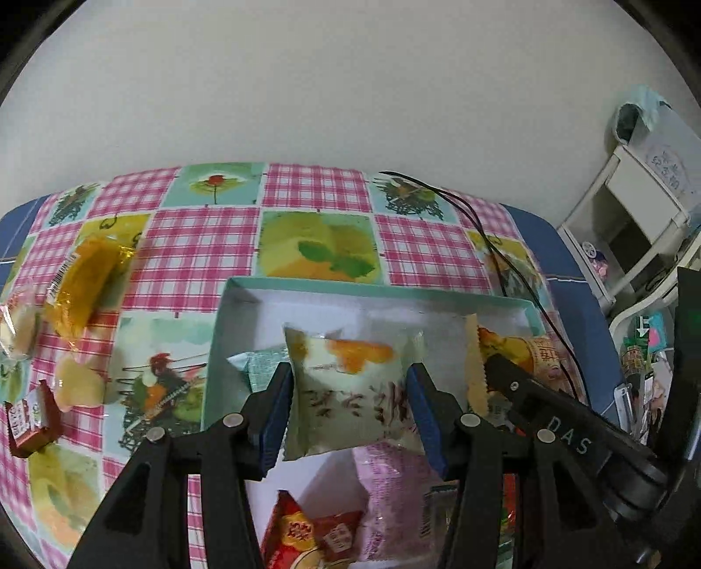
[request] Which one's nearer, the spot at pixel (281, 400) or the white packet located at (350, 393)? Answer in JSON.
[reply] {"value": "spot at pixel (281, 400)"}
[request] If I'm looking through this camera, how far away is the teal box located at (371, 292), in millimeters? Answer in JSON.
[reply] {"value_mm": 205}
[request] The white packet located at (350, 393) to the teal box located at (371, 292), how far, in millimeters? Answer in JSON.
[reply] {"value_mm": 106}
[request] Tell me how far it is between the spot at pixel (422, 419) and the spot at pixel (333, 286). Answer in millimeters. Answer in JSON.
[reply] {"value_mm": 128}
